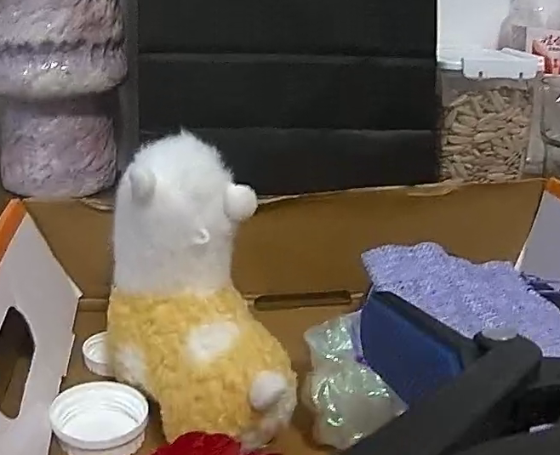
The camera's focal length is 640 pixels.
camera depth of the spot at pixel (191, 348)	24.3 cm
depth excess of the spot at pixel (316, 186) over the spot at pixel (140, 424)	30.3 cm
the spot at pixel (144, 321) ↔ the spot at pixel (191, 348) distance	2.9 cm
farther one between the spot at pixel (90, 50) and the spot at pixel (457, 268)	The spot at pixel (90, 50)
